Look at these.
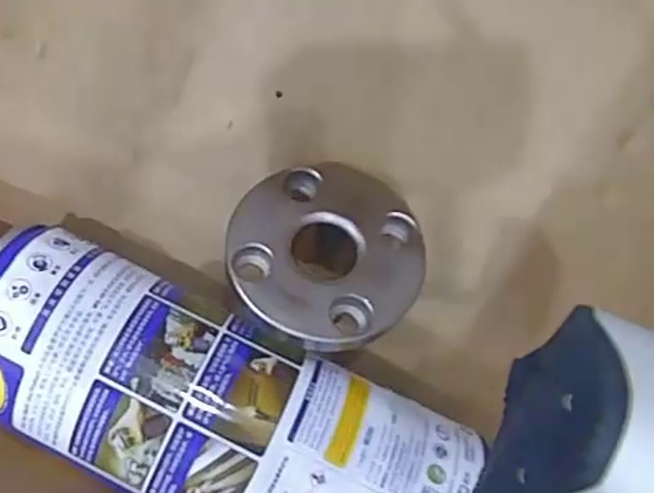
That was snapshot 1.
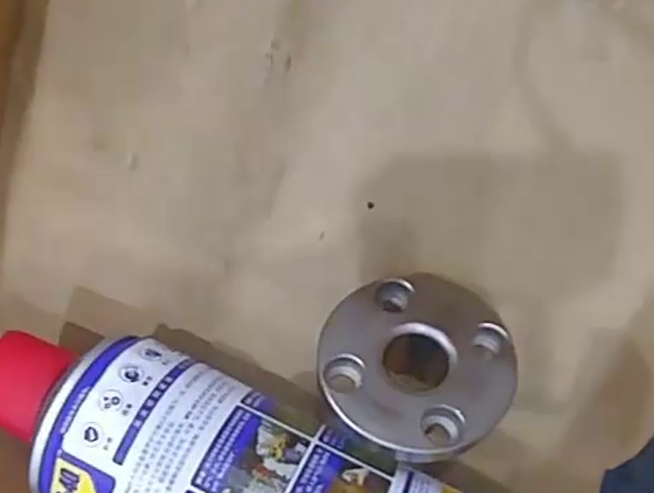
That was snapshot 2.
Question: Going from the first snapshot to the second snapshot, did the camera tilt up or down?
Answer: Up.

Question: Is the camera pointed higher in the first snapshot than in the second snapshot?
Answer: No.

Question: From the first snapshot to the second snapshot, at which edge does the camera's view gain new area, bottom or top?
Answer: Top.

